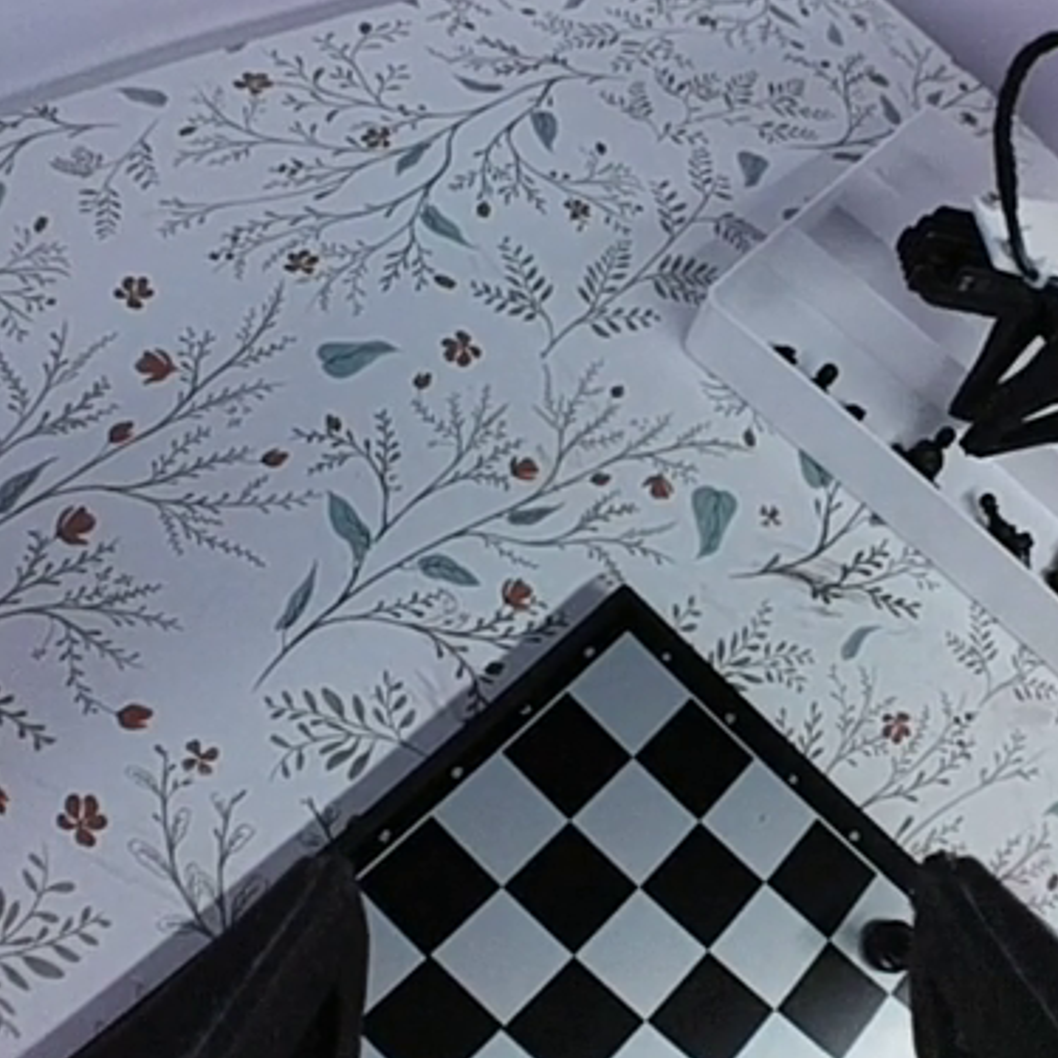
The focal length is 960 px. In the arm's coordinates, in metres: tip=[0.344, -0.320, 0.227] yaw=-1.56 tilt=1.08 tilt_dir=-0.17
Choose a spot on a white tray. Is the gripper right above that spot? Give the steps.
White tray: pixel (822, 292)
Spot straight below the gripper: (425, 961)
Error right in the picture ≈ 0.162 m
Error up in the picture ≈ 0.304 m
Picture right, in the arm's axes = (cos(yaw), sin(yaw)) = (cos(-1.56), sin(-1.56)) = (0.011, -1.000)
Picture up, in the arm's axes = (-sin(yaw), cos(yaw)) = (1.000, 0.011)
Move = error right × picture right + error up × picture up = 0.162 × (0.011, -1.000) + 0.304 × (1.000, 0.011) = (0.306, -0.159) m
Target = tip + move = (0.344, -0.320) + (0.306, -0.159) = (0.650, -0.479) m
Length of the move = √(0.306² + (-0.159)²) = 0.345 m
Lined up (within 0.02 m)? 0.345 ≥ 0.02, so no
